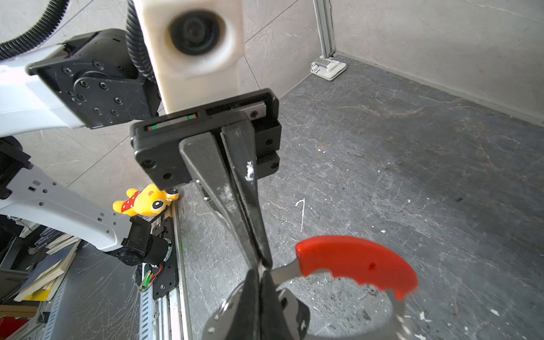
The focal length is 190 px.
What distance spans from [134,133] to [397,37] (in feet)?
1.958

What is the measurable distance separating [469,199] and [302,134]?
34.4cm

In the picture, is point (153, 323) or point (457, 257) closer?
point (457, 257)

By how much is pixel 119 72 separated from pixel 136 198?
1.751 ft

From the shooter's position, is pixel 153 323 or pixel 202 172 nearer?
pixel 202 172

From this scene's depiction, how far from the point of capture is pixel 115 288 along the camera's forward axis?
0.528 metres

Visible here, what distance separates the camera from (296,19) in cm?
60.7

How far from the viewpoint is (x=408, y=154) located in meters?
0.377

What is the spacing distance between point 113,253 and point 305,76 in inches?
30.47

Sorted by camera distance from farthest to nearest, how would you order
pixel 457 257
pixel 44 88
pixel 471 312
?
pixel 457 257 → pixel 471 312 → pixel 44 88

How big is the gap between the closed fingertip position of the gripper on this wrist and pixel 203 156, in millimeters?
71

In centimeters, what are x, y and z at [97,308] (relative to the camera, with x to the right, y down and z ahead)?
(-45.1, 35.2, 52.1)

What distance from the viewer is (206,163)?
11.2cm

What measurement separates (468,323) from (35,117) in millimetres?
513

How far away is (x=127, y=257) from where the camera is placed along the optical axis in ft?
1.415

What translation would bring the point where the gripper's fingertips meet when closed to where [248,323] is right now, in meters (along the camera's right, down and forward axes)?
(-0.005, -0.004, -0.033)

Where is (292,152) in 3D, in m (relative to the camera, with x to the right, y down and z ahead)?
(0.082, -0.045, 0.512)

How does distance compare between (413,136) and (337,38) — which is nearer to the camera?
(413,136)

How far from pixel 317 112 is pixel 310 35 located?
0.955 ft

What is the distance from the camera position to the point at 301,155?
1.616 feet

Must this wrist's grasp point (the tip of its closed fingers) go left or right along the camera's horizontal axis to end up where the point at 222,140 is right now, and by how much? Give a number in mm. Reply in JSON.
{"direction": "left", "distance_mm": 25}

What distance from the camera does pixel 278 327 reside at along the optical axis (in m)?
0.060

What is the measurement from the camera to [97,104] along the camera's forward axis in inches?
6.12

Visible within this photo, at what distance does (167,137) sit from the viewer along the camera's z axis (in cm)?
11.4

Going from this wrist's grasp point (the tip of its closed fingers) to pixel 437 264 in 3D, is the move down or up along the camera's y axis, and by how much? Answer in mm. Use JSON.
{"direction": "down", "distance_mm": 78}

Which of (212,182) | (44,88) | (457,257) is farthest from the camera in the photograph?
(457,257)

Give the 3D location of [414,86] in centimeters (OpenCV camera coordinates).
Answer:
(36.2, -18.6, 45.1)
